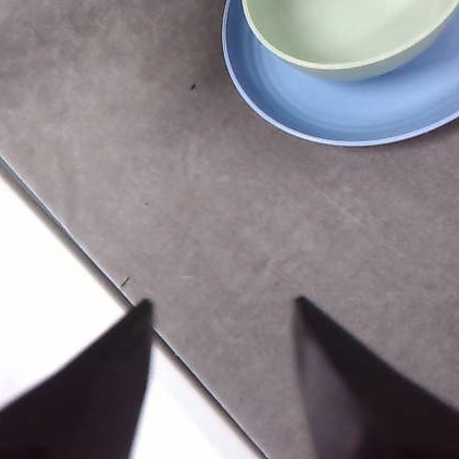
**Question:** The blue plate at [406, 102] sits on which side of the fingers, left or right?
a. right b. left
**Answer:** a.

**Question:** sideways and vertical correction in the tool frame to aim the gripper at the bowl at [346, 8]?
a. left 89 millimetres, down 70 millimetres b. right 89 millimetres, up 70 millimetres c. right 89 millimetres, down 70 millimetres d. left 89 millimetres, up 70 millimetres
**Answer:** b.

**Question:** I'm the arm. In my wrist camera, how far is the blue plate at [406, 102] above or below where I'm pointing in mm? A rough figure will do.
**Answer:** Up 14 millimetres

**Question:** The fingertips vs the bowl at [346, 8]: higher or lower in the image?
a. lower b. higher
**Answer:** a.

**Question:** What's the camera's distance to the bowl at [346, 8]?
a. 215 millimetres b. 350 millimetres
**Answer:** b.

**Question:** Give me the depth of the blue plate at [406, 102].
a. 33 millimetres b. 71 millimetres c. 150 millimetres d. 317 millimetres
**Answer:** d.

